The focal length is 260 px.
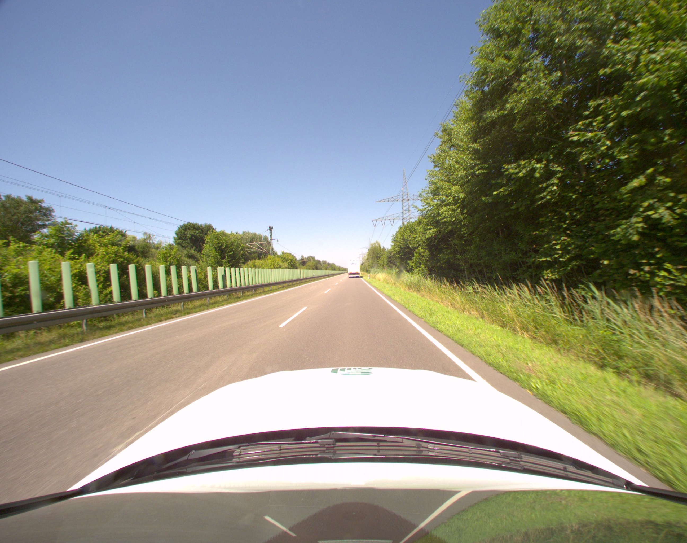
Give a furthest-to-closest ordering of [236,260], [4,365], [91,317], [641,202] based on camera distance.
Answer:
[236,260], [91,317], [641,202], [4,365]

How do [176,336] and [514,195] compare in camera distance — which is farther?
[514,195]

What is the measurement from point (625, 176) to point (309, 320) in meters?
8.60

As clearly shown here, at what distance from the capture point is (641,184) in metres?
5.61

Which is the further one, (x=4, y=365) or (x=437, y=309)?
(x=437, y=309)

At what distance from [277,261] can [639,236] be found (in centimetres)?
3396

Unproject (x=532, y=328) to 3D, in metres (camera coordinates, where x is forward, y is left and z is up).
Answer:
(5.74, -4.12, -1.29)

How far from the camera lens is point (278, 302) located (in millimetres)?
13451

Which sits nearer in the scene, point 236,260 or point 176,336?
point 176,336

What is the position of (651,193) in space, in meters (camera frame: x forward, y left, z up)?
(5.43, -6.39, 1.59)

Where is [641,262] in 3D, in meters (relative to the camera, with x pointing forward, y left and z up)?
(5.50, -6.27, 0.16)

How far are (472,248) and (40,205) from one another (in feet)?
170

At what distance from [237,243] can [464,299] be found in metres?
19.6

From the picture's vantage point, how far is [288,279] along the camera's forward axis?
2937 cm

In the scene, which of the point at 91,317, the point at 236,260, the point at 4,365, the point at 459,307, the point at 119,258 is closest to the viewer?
the point at 4,365

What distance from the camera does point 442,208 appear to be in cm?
1204

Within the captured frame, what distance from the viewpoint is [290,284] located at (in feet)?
100

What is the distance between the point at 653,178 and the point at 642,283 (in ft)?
7.28

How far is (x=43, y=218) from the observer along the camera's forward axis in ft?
105

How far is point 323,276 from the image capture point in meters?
61.1

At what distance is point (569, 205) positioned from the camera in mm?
7204

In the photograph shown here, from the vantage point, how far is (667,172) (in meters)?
5.08

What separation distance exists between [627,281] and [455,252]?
35.8 ft
